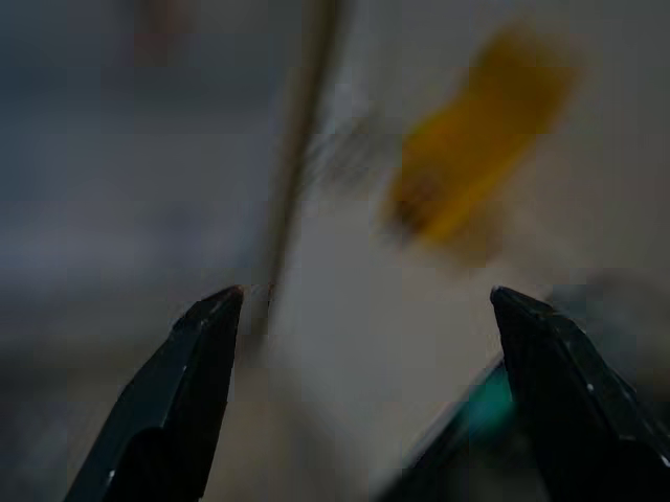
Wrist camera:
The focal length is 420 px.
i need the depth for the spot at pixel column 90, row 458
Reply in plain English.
Relative to the camera, the spot at pixel column 90, row 458 sits at a depth of 6.2 centimetres.
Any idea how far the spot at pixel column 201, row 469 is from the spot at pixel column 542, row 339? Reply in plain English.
The distance of the spot at pixel column 201, row 469 from the spot at pixel column 542, row 339 is about 7.2 centimetres.
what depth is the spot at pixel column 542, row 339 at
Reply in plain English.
Relative to the camera, the spot at pixel column 542, row 339 sits at a depth of 8.5 centimetres.
